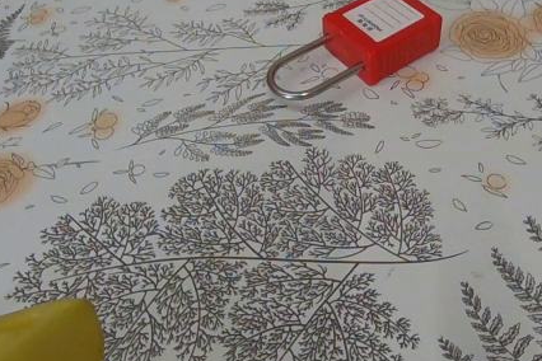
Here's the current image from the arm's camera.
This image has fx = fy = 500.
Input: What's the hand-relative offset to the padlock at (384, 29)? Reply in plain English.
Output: Travel 2.0 cm right, 1.6 cm up and 16.1 cm forward.
